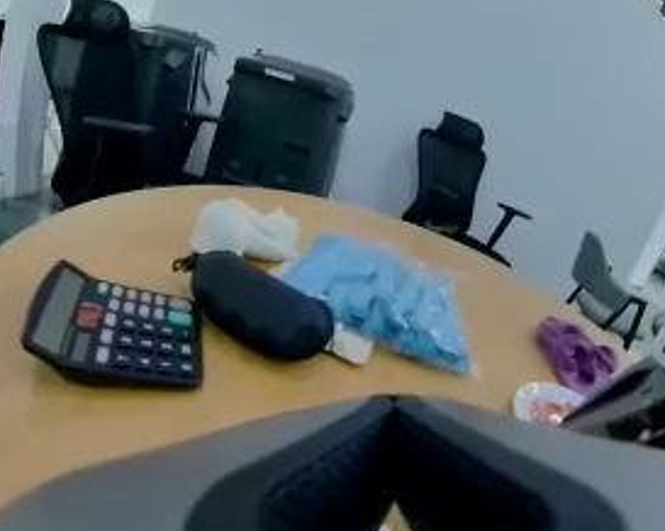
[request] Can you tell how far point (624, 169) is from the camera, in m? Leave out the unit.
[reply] 2.00
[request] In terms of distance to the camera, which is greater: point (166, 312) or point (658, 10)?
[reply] point (658, 10)
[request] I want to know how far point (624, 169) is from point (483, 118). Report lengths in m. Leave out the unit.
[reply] 1.13
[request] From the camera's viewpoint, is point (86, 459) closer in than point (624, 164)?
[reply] yes
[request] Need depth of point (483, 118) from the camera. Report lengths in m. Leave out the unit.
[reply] 2.01
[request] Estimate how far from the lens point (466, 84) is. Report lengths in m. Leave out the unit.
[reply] 1.95
